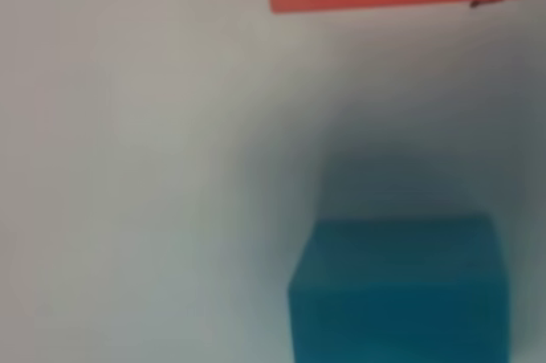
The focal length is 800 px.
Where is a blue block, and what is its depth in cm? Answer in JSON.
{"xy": [398, 302], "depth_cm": 14.4}
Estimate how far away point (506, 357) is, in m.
0.146
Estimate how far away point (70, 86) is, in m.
0.172
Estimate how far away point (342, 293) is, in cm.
14.3
